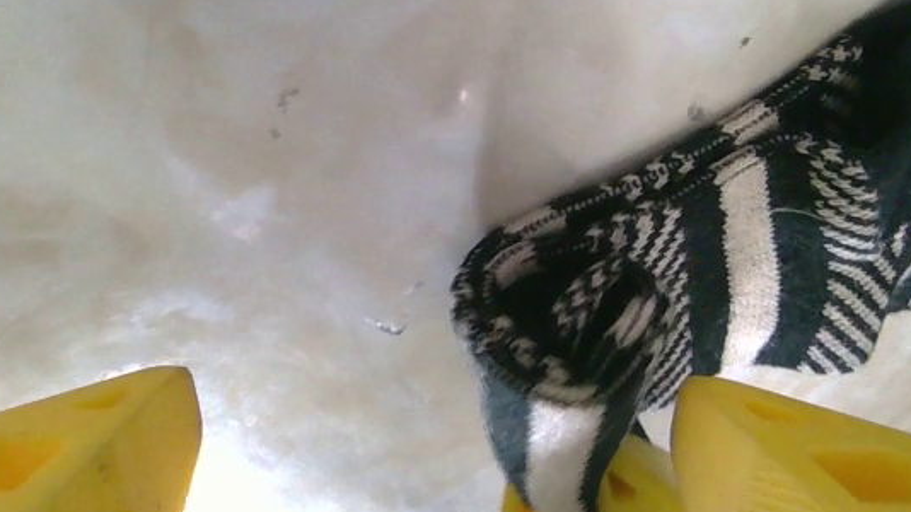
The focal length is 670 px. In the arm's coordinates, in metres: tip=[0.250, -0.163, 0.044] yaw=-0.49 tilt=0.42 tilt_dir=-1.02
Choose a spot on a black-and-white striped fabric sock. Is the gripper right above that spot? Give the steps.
Black-and-white striped fabric sock: at (819, 214)
Spot straight below the gripper: (369, 249)
Gap right in the image ≈ 0.090 m
Gap up in the image ≈ -0.007 m (as if seen from straight overhead; perspective puts the point's pixel above the landing spot)
Image right, in the arm's axes = (cos(yaw), sin(yaw)) = (cos(-0.49), sin(-0.49)) = (0.882, -0.471)
Image up, in the arm's axes = (-sin(yaw), cos(yaw)) = (0.471, 0.882)
Move = gap right · image right + gap up · image up = 0.090 · (0.882, -0.471) + (-0.007) · (0.471, 0.882) = (0.076, -0.049) m
Target = tip + move = (0.250, -0.163) + (0.076, -0.049) = (0.326, -0.212) m
Length of the move = √(0.076² + (-0.049)²) = 0.090 m
Lined up (within 0.02 m)? 0.090 ≥ 0.02, so no
